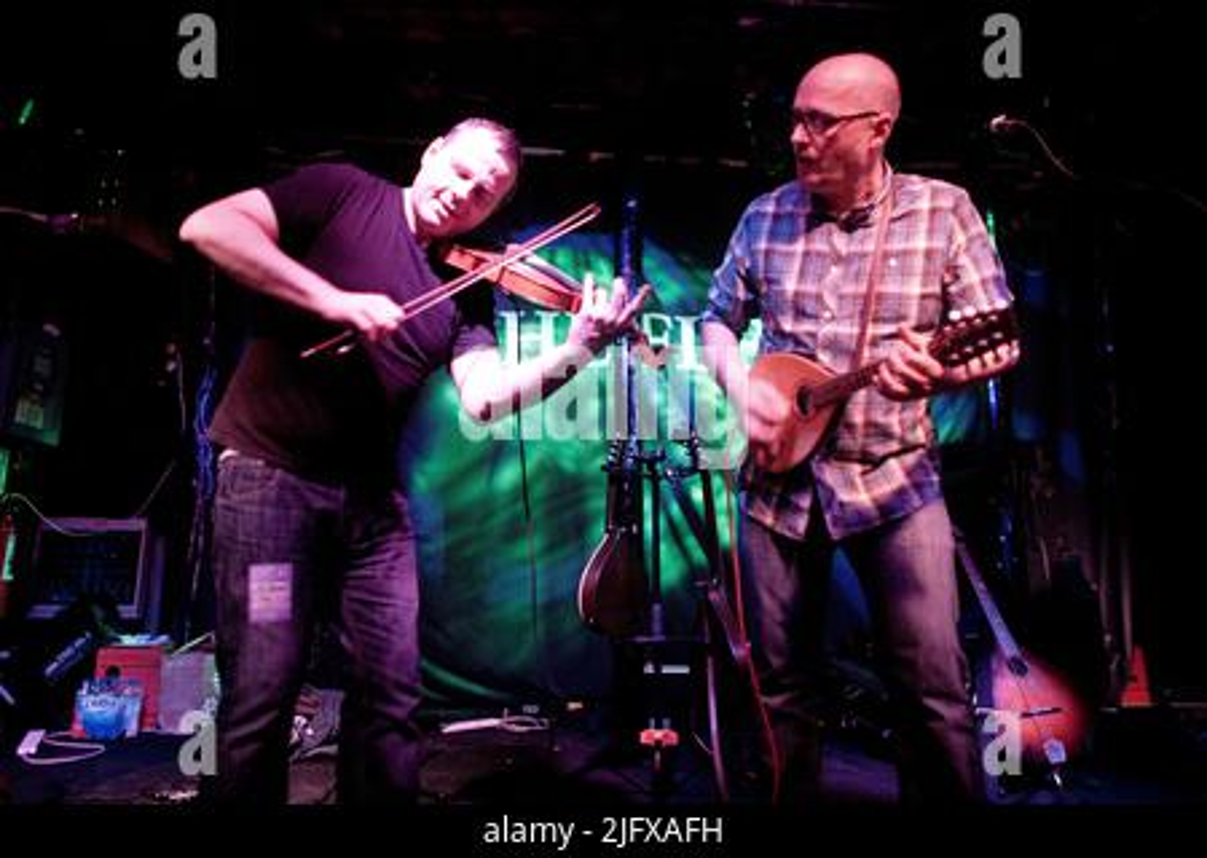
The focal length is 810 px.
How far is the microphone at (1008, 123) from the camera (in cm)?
333.8
